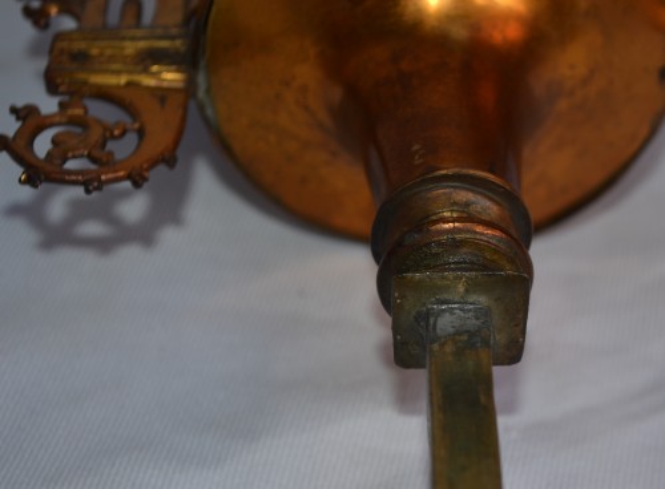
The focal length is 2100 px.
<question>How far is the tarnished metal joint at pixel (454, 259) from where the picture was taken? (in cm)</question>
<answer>The tarnished metal joint at pixel (454, 259) sits about 42.4 cm away.</answer>
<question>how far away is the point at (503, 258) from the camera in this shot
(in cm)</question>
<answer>About 42.6 cm.</answer>
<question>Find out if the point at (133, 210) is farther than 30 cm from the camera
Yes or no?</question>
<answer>yes</answer>
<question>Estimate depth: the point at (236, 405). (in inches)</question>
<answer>Maybe 19.1 in.</answer>
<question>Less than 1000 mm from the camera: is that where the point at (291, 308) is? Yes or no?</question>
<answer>yes</answer>
